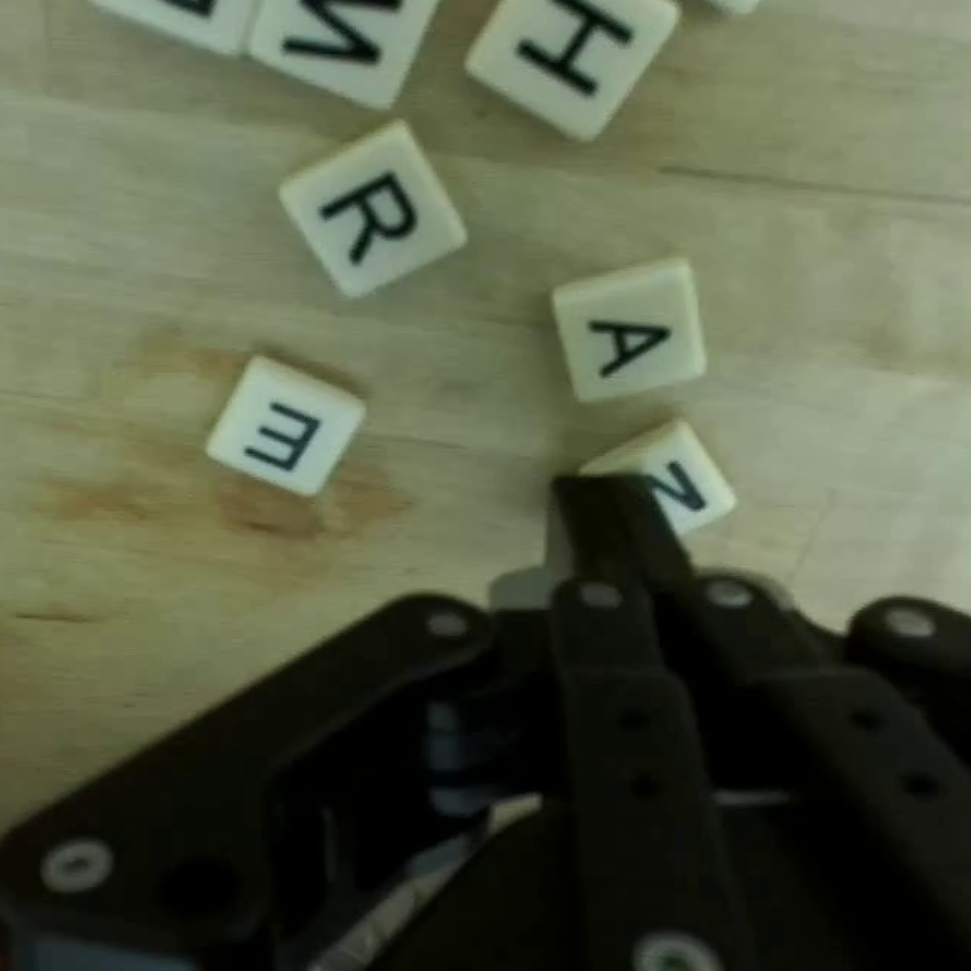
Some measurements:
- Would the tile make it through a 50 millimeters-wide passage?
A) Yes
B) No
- A) Yes
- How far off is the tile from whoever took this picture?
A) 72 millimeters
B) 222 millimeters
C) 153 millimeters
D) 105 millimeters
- C) 153 millimeters
